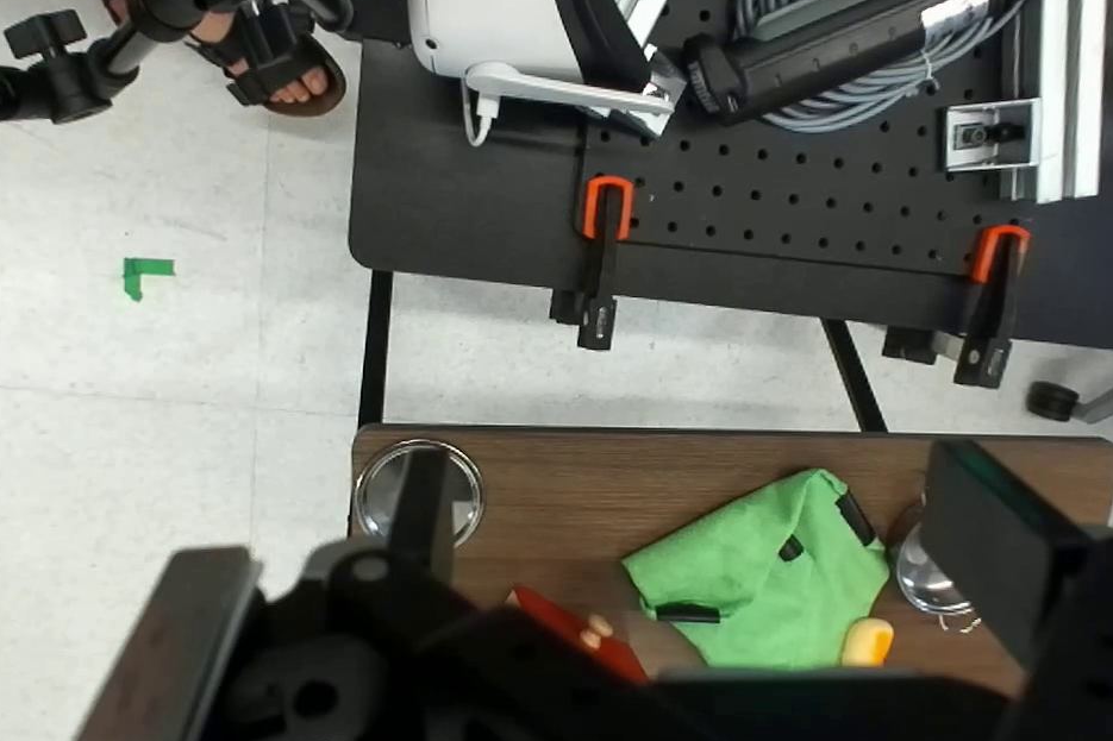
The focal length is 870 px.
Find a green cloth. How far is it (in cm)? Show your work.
Position in the image: (770, 579)
Edge pixels: (683, 636), (875, 535)
Size in pixels = sqrt((875 - 683)**2 + (636 - 535)**2) = 217 px
True size ~ 17.6 cm
Distance = focal length * true size / size in pixels = 870 * 17.6 / 217 = 70.6 cm
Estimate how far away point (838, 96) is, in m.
0.541
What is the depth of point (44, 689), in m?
1.489
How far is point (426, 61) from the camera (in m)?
0.478
